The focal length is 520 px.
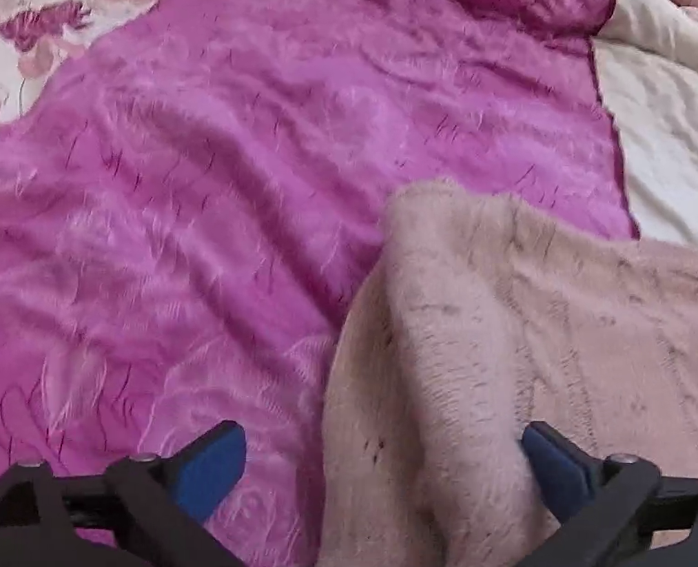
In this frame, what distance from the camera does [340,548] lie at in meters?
0.136

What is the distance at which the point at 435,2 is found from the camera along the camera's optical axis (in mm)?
462

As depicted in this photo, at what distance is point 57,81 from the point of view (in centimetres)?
27.8

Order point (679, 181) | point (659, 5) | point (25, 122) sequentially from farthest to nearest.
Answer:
point (659, 5)
point (679, 181)
point (25, 122)

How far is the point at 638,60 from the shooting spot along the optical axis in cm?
50.1

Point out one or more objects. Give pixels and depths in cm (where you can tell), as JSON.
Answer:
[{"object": "quilt", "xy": [176, 187], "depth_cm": 24.6}, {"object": "pale pink cable-knit garment", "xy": [555, 345]}]

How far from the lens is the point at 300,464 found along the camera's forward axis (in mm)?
172

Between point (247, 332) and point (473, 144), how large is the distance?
0.218 metres

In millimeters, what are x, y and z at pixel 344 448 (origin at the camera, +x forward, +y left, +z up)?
(156, 2, -51)

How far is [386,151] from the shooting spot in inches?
11.53

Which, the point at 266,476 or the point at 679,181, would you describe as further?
the point at 679,181

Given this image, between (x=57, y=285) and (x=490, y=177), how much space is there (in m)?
0.255

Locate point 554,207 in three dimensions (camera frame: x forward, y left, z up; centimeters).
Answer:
(31.5, -13.3, 5.1)

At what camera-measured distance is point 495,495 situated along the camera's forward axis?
0.123 meters

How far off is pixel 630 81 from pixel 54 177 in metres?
0.562

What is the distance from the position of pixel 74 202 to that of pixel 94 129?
0.210 feet

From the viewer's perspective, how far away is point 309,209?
243mm

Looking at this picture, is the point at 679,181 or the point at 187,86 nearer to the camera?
the point at 187,86
